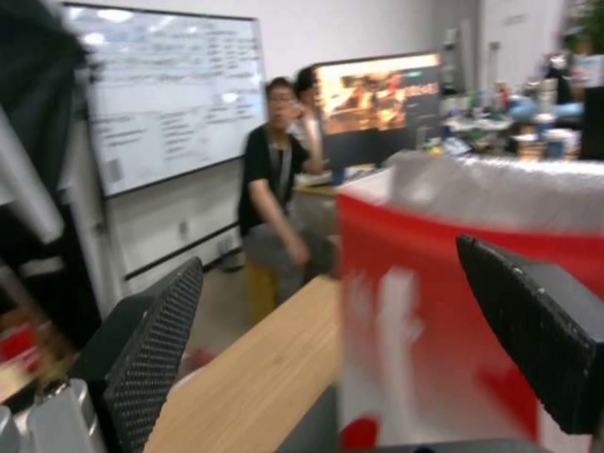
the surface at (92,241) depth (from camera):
84 in
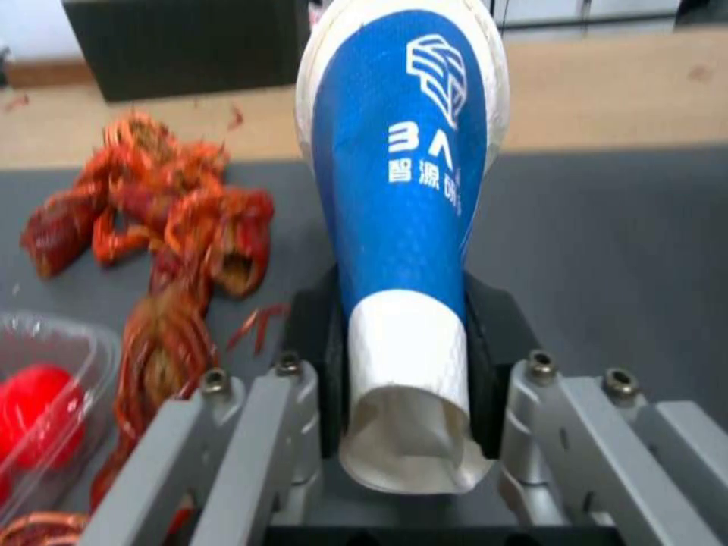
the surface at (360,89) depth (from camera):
4 in
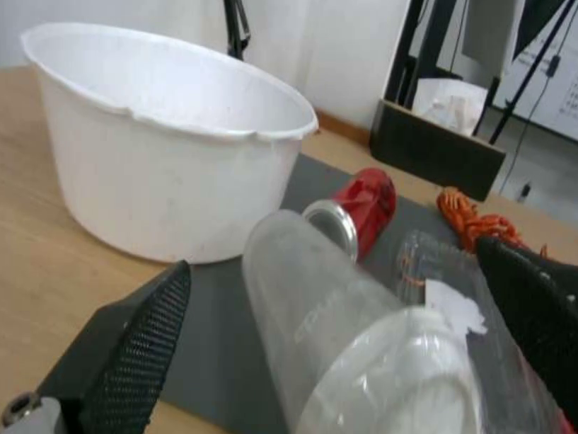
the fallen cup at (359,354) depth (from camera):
5 in
